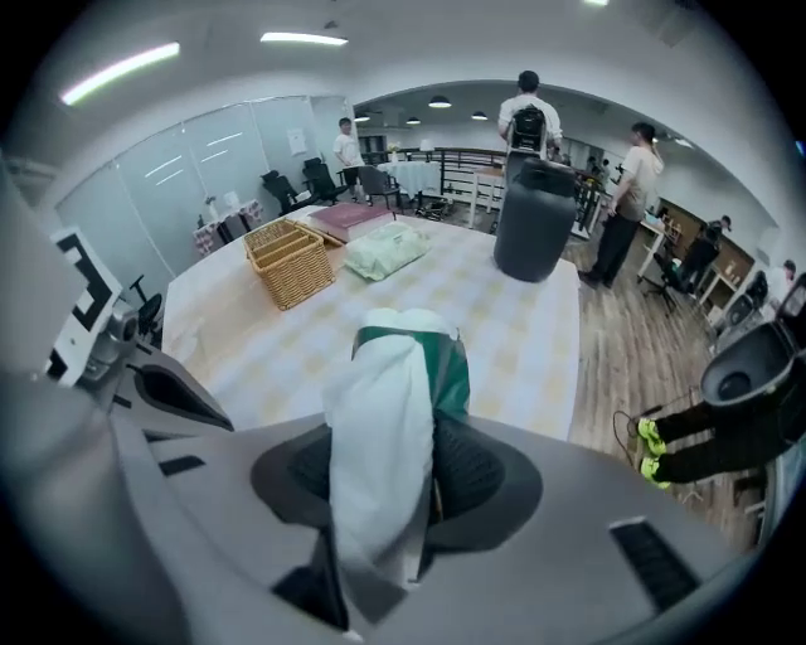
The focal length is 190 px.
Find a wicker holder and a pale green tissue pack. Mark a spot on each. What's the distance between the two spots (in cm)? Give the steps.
Wicker holder: pixel (290, 262), depth ≈ 27.9 cm
Pale green tissue pack: pixel (393, 245), depth ≈ 33.9 cm
Offset in the image plane ≈ 17.3 cm
Depth offset = 33.9 - 27.9 = 6.0 cm
Distance = √(offset in the image plane² + depth offset²) = √(17.3² + 6.0²) = 18.3 cm
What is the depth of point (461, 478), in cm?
6.2
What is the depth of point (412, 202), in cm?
302.7
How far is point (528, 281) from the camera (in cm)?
33.0
